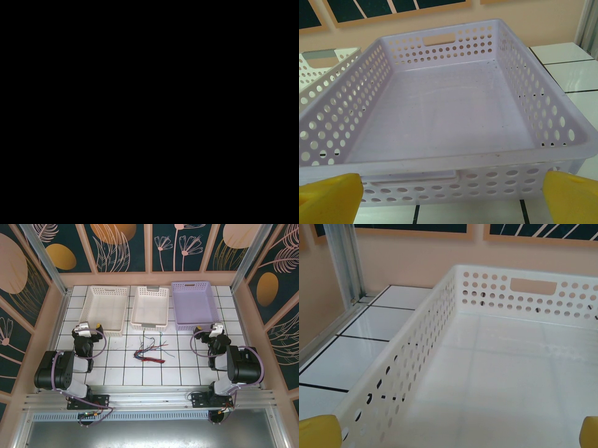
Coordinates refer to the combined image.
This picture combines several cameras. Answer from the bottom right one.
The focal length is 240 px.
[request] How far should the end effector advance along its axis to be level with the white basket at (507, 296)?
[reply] Roughly 30.7cm.
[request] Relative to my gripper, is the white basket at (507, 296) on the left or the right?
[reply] Right.
